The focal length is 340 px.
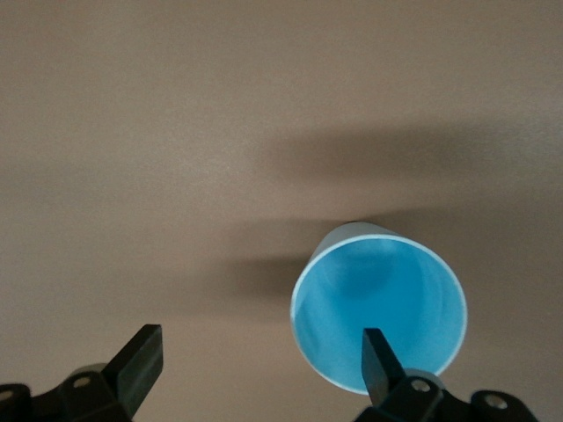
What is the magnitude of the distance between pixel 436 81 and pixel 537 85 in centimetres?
5.9

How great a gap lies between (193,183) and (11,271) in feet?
0.537

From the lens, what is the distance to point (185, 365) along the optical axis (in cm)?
26.0

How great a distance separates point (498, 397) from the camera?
9.5cm

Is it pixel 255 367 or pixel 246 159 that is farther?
pixel 255 367

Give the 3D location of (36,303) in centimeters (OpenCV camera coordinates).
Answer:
(-19.4, 7.0, 26.4)

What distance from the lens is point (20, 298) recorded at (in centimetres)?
26.5

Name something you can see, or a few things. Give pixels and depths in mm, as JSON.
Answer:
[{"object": "blue cup", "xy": [378, 303], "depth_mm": 221}]

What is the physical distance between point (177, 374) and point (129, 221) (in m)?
0.124

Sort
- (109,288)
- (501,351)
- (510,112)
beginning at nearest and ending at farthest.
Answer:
(510,112) → (501,351) → (109,288)

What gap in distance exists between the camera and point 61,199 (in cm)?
24.8

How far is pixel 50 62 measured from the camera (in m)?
0.232

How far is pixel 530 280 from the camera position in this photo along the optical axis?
8.77 inches

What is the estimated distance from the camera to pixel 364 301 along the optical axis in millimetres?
228

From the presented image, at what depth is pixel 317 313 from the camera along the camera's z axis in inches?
7.85

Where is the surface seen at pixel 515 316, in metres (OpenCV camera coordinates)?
(0.156, 0.068, 0.228)

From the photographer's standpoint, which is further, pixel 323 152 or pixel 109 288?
pixel 109 288

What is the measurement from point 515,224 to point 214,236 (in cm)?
20.0
